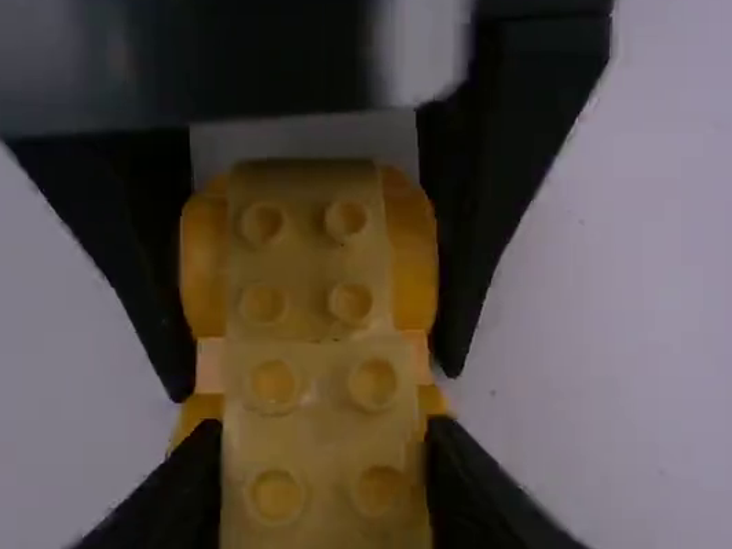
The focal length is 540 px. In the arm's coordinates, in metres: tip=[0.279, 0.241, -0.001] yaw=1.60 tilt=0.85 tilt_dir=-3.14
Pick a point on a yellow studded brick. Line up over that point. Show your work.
Yellow studded brick: at (326, 445)
Going straight down, the gripper lands at: (330, 447)
Offset right in the image: about -0.001 m
Offset up in the image: about -0.001 m
Image right, in the arm's axes = (cos(yaw), sin(yaw)) = (cos(1.60), sin(1.60)) = (-0.029, 1.000)
Image up, in the arm's axes = (-sin(yaw), cos(yaw)) = (-1.000, -0.029)
Move = offset right * image right + offset up * image up = -0.001 * (-0.029, 1.000) + (-0.001) * (-1.000, -0.029) = (0.001, -0.001) m
Target = tip + move = (0.279, 0.241) + (0.001, -0.001) = (0.280, 0.240) m
Distance to move = sqrt(0.001^2 + (-0.001)^2) = 0.001 m
Lined up to begin with (within 0.02 m)? 0.001 < 0.02, so yes
